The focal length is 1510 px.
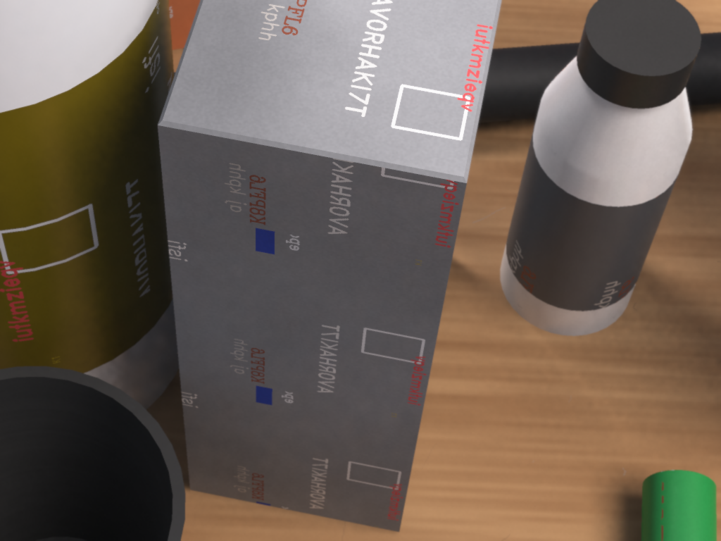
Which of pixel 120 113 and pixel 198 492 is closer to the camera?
pixel 120 113

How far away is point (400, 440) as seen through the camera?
389 mm

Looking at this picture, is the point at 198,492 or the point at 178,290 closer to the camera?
the point at 178,290

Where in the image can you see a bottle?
[601, 167]

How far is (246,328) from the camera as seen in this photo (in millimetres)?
357

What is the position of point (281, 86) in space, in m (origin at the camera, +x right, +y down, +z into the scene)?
(-0.016, -0.037, 0.304)

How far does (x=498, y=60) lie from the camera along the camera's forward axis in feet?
1.652

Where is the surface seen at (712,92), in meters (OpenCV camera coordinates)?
(0.120, -0.061, 0.515)

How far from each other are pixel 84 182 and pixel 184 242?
33mm

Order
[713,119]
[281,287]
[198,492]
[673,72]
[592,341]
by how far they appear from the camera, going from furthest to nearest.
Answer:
1. [713,119]
2. [592,341]
3. [198,492]
4. [673,72]
5. [281,287]

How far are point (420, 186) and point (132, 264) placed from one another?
0.382ft

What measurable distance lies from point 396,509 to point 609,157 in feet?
0.374

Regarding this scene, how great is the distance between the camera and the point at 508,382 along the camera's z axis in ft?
1.528

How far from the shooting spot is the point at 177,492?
0.357m

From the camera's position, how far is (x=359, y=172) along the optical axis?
29.8 cm

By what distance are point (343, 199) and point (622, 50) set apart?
11.3 centimetres

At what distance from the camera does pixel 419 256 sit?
318 mm

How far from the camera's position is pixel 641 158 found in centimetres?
40.4
